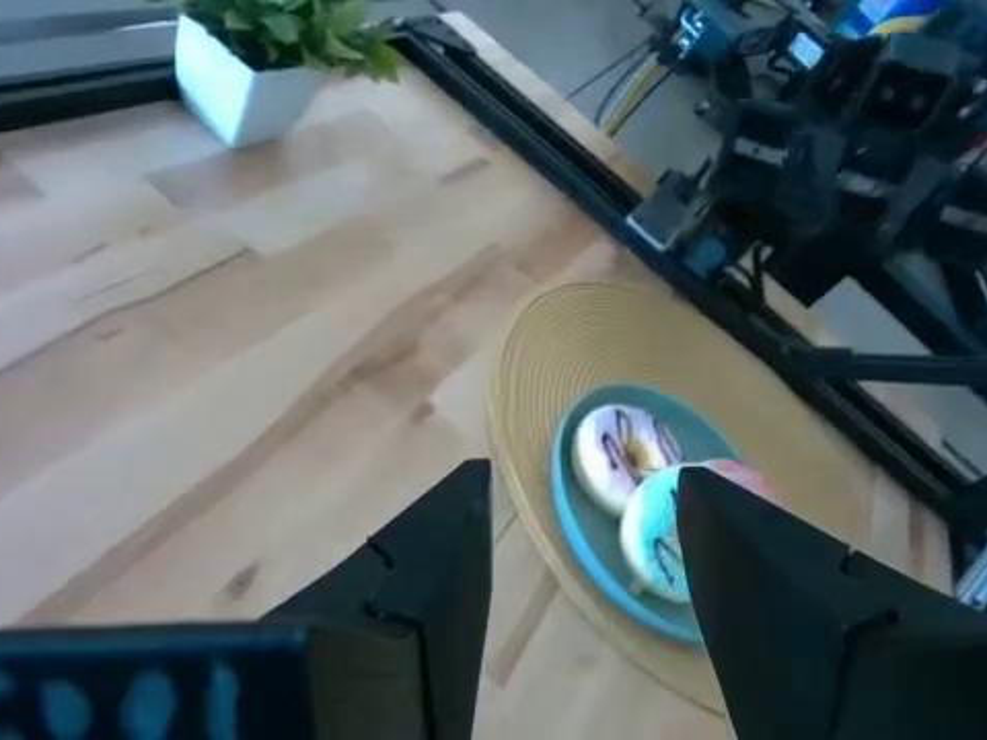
Q: Give the straight-line distance between the white-purple donut @ <626, 445> and the tool tip. Use inches.
A: 13.0 inches.
